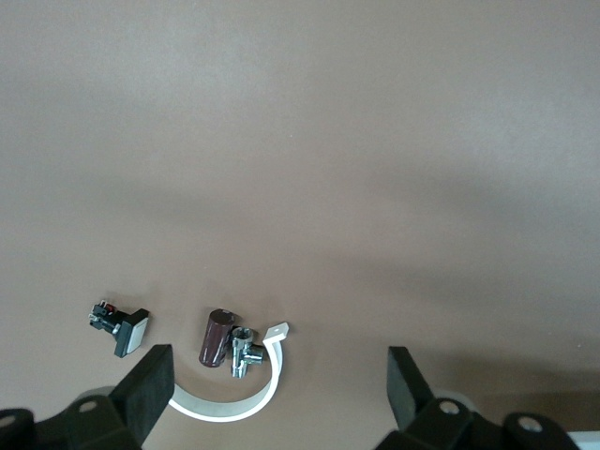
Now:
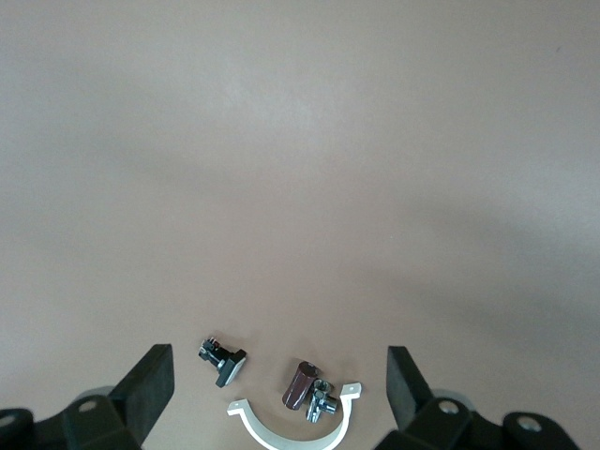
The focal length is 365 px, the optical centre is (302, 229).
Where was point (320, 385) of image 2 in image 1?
[240, 334]
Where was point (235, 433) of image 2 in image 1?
hidden
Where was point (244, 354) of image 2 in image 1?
[145, 314]
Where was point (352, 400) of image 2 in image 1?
[281, 344]
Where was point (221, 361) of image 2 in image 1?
[116, 326]
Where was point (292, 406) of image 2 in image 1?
[211, 363]
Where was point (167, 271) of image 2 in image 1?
[28, 227]
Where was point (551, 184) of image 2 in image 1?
[471, 34]
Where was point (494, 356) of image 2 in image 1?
[433, 262]
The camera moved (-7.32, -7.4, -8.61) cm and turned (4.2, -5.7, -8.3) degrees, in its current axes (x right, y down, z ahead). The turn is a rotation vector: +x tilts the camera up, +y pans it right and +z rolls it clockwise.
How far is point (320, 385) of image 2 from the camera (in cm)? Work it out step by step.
Same point in image 1: (240, 334)
Lens distortion: small
With the camera's turn undone = (240, 334) rotated by (-4.2, 5.7, 8.3) degrees = (259, 354)
Shift in x = 259 - 320 = -61 px
Pixels from centre = 259 - 302 = -43 px
Depth = (focal length · move right - pixels from centre · move ahead) / shift = (365 · (-7.32) - (-43) · (-8.61)) / (-61) = (-2671.8 - 370.23) / (-61) = -3042.03 / (-61) = 49.9 cm
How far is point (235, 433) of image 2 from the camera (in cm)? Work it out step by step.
Same point in image 1: hidden, so can't triangulate
Estimated depth ≈ 55.8 cm
